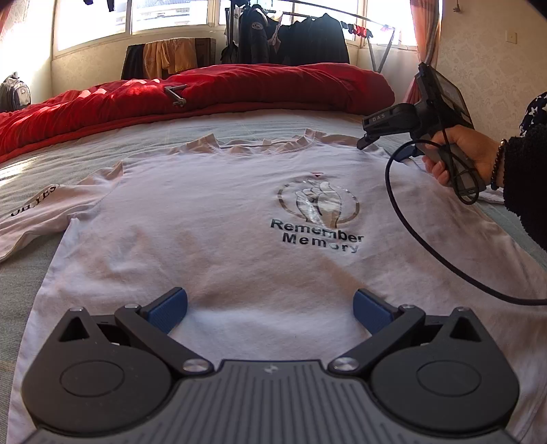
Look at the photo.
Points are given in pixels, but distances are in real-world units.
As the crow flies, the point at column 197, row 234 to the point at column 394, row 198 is 20.5 centimetres.
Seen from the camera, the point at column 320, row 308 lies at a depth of 14.0 centimetres.
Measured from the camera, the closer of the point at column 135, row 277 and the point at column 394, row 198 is the point at column 135, row 277.
